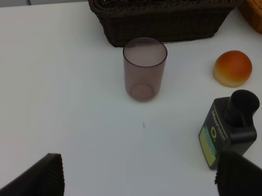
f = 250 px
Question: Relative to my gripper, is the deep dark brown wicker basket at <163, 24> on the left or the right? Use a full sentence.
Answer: Measured against the claw, the deep dark brown wicker basket at <163, 24> lies right.

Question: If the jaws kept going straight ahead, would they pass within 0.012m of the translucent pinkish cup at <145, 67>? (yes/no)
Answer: No.

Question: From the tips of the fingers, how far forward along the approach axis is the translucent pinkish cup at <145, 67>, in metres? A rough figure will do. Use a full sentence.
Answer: Only counting the approach direction, the translucent pinkish cup at <145, 67> is forward of the fingertip plane by 0.24m.

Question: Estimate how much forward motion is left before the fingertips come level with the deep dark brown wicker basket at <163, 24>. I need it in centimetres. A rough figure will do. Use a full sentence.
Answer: The gripper's remaining advance to be level with the deep dark brown wicker basket at <163, 24> is 39cm.

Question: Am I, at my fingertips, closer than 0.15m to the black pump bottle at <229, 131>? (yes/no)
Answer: No.

